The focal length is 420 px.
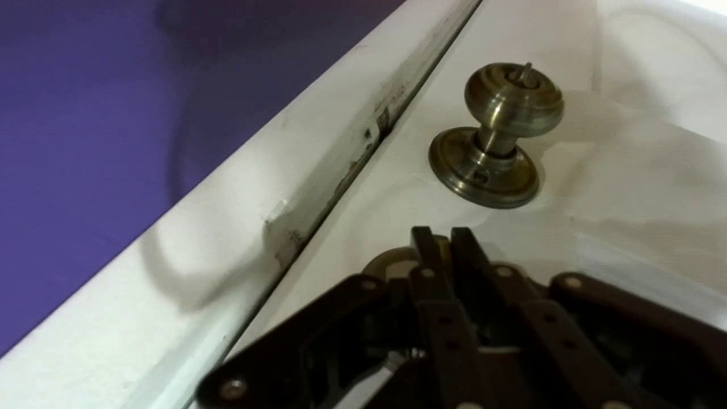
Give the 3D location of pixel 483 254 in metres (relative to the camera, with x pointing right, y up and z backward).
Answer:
(0.040, -0.016, -0.143)

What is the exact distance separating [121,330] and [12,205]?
3.76 inches

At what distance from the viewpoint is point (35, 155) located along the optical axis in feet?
0.654

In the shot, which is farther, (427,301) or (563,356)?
(427,301)

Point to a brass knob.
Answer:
(511,103)

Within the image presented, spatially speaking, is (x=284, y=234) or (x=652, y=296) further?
(x=652, y=296)

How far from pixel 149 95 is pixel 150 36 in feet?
0.222

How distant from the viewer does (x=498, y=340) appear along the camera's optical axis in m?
0.113

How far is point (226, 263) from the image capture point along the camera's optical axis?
0.157 m

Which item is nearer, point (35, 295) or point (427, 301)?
point (427, 301)

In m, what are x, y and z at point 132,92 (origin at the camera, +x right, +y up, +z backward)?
(-0.135, 0.066, -0.242)

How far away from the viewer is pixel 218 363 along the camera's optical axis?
158 millimetres

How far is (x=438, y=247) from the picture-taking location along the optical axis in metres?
0.151

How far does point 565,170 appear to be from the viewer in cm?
27.0

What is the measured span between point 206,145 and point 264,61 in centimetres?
9.4

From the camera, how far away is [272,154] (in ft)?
0.664

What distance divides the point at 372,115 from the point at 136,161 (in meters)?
0.131

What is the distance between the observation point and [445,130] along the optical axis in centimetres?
26.9
